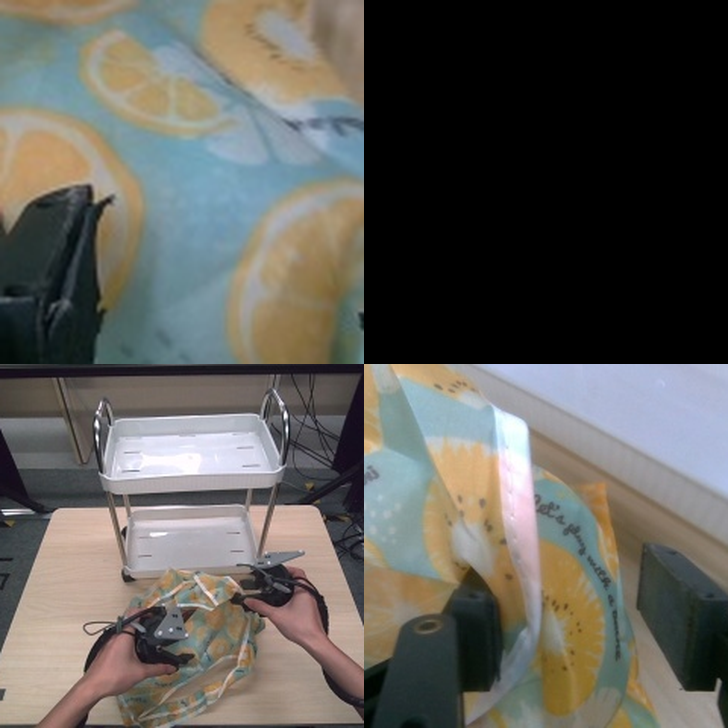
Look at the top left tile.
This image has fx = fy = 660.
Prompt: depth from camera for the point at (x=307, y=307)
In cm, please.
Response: 11.4 cm.

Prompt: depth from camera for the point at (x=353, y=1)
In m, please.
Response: 0.233 m.

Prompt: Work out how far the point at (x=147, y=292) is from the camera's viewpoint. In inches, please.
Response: 4.5 in.

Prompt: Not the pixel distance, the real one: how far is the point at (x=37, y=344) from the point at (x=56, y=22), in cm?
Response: 10.6 cm.

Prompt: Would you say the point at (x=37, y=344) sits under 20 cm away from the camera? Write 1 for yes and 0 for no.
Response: 1

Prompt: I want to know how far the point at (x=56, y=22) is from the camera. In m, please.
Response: 0.160 m.

